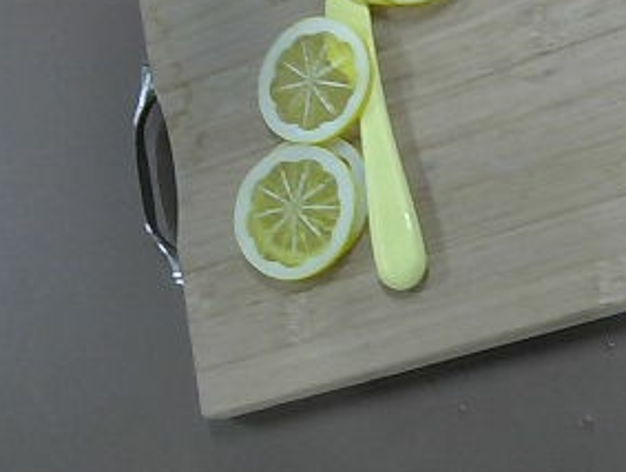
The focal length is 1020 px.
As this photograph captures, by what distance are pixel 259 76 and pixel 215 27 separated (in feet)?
0.133

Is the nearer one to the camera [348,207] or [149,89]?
[348,207]

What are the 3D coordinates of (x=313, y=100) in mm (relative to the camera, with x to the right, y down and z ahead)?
(0, -59, 450)

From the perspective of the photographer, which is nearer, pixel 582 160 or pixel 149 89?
pixel 582 160

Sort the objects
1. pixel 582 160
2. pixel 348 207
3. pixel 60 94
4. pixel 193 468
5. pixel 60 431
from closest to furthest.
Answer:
1. pixel 582 160
2. pixel 348 207
3. pixel 193 468
4. pixel 60 431
5. pixel 60 94

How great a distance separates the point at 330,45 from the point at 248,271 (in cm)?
10.6

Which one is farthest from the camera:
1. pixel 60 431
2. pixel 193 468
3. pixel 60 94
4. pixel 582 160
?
pixel 60 94

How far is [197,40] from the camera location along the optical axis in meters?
0.493

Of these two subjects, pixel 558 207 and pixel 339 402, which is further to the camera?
pixel 339 402

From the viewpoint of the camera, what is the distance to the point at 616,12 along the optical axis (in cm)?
40.5

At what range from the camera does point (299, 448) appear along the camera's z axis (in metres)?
0.450

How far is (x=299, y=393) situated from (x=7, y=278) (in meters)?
0.182

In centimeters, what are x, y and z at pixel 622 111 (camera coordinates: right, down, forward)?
(12.3, -5.0, 39.7)

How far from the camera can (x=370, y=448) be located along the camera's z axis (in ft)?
1.428

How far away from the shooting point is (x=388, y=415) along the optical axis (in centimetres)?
43.5

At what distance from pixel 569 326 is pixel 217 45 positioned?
0.211m

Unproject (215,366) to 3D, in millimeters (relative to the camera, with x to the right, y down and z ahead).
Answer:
(-42, 57, 456)

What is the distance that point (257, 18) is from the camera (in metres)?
0.480

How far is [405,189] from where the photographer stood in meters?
0.425

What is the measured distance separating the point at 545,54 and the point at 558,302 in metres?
0.104

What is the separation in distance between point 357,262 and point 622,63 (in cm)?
13.8

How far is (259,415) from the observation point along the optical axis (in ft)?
1.512

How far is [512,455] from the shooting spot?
16.05 inches
